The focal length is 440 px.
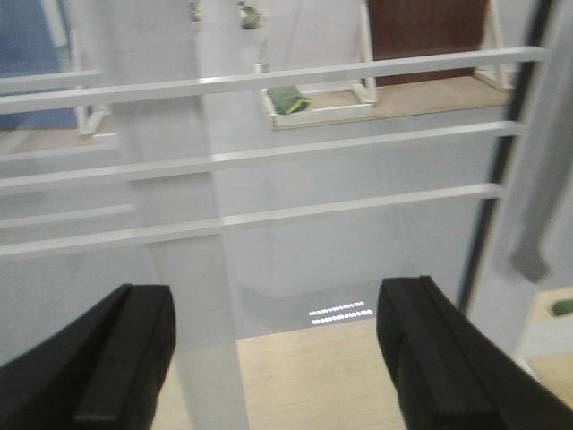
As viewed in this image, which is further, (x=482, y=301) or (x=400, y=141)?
(x=482, y=301)

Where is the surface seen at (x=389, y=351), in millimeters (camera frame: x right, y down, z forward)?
(28, 40, 114)

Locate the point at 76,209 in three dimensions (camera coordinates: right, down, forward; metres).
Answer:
(-0.177, 0.013, 0.389)

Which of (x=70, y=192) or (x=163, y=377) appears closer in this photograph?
(x=163, y=377)

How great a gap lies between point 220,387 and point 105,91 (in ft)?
1.17

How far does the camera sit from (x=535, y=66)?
1.223 ft

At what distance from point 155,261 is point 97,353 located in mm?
326

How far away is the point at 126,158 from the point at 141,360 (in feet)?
0.95

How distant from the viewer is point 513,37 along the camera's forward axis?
0.40 m

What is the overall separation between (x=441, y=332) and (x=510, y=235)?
16.84 inches

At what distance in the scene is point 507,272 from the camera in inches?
19.68

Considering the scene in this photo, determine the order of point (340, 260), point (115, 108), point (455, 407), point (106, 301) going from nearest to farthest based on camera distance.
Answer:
point (455, 407) → point (106, 301) → point (115, 108) → point (340, 260)

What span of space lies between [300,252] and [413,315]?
0.34 metres

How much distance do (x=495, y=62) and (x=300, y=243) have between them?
0.23 meters

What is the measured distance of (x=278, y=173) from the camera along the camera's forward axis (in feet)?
1.27

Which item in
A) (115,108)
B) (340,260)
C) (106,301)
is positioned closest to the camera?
(106,301)

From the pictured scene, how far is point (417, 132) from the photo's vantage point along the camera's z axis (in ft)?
1.27

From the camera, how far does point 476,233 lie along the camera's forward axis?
1.519ft

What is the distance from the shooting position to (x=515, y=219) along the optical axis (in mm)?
461

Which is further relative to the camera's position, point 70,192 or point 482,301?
point 482,301

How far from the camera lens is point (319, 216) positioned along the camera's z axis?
420 millimetres

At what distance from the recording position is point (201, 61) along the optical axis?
0.37m

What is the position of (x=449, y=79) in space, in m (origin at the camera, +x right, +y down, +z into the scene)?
(0.147, -0.100, 0.388)
